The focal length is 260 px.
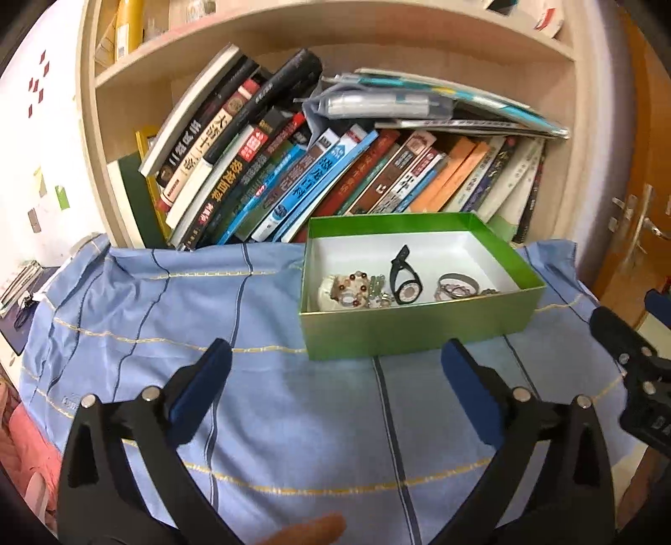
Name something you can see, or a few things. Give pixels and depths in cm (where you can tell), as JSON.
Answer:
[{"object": "open green cardboard box", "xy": [413, 325], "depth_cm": 23.7}, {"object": "beaded bracelet", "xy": [350, 287]}, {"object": "blue-clothed tabletop", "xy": [168, 319], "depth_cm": 31.8}]

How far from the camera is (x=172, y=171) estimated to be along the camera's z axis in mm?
347

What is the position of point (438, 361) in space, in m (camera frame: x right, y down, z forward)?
(0.111, 0.102, 0.251)

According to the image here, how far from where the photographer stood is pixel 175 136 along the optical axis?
311mm

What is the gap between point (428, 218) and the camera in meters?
0.395

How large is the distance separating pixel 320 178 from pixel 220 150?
157mm

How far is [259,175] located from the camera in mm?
342

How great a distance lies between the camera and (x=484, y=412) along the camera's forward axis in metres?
0.066

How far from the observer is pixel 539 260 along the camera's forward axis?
37.5 centimetres

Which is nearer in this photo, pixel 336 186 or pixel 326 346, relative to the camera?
pixel 326 346

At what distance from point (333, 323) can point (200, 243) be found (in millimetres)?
290

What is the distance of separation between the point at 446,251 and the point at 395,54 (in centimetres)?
41.2

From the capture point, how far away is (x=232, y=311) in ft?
1.085

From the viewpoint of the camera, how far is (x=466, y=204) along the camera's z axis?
39.2 centimetres

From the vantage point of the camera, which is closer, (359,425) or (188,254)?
(359,425)

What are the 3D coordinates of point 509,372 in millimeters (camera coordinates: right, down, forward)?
(194, 118, 223)

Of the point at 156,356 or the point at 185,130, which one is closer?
the point at 156,356

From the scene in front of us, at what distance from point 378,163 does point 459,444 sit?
36.8 cm
